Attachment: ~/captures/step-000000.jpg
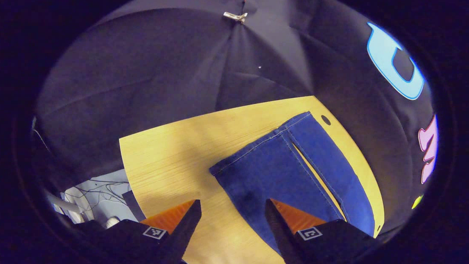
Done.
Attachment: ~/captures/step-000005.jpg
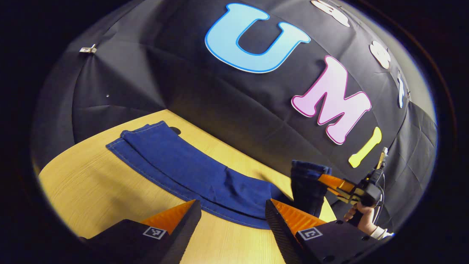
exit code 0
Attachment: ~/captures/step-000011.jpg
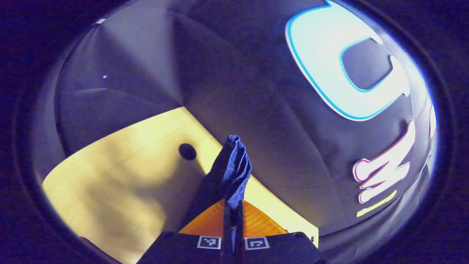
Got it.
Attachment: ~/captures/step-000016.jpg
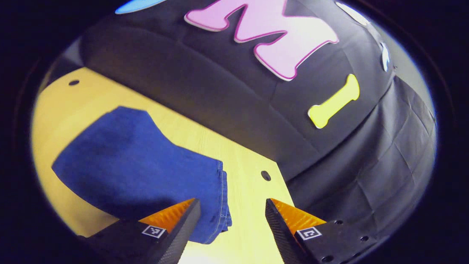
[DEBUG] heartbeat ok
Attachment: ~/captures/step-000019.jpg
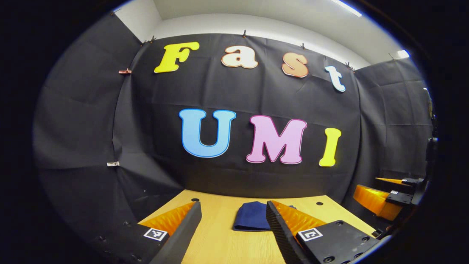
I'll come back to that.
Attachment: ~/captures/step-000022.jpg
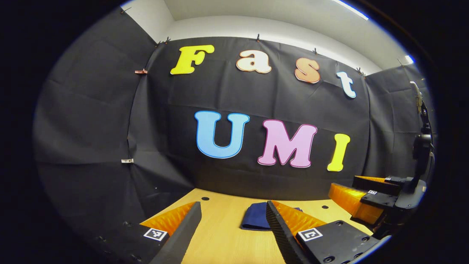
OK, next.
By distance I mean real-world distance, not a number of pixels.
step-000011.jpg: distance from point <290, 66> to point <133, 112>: 50 cm
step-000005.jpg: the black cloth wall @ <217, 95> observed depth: 49 cm
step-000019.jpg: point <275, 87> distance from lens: 78 cm
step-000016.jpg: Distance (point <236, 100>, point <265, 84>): 10 cm
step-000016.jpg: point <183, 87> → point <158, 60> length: 12 cm
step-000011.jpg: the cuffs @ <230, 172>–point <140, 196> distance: 22 cm
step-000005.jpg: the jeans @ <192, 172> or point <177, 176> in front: point <177, 176>
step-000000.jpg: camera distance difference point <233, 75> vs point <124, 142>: 35 cm
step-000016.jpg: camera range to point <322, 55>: 27 cm
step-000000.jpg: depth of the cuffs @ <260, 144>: 27 cm
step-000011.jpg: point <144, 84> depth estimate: 34 cm
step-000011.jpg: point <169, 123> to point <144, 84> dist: 17 cm
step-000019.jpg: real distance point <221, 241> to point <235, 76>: 101 cm
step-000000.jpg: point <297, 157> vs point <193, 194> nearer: point <193, 194>
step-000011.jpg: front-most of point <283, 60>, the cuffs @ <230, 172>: the cuffs @ <230, 172>
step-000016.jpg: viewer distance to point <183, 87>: 35 cm
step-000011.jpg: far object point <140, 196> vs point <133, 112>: point <133, 112>
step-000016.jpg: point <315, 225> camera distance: 6 cm
